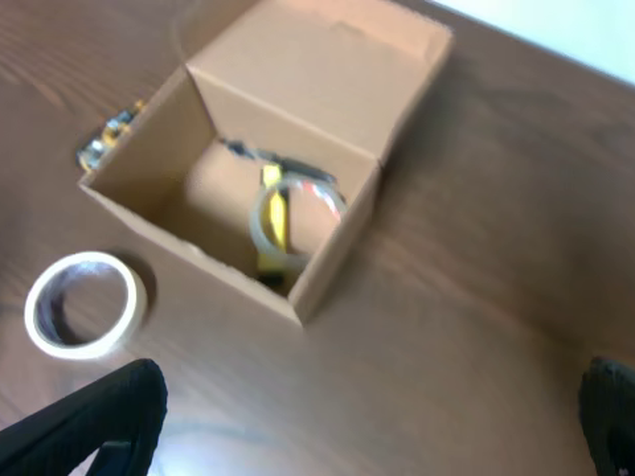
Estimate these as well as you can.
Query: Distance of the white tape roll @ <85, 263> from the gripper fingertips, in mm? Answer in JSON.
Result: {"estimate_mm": 389}
